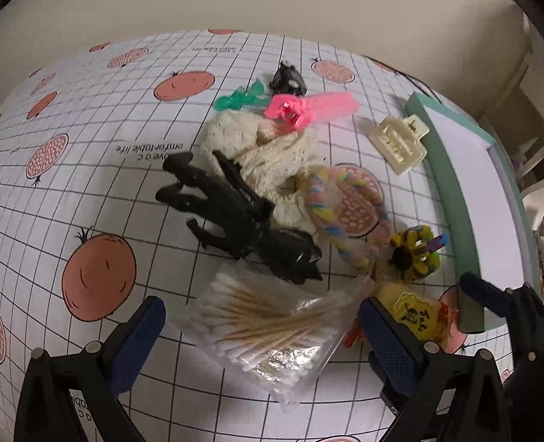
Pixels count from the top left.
the green clip at (239,99) range from camera: 19.0 cm
farther item, the surface at (390,176) vs the surface at (292,407): the surface at (390,176)
closer to viewer the cream knitted cloth at (262,155) vs the small black toy car at (288,80): the cream knitted cloth
lens-to-surface at (236,388) distance: 10.9 cm
range offset the surface at (344,93) behind the surface at (214,211): 7.5 cm
farthest of the surface at (182,292) and the surface at (390,98): the surface at (390,98)
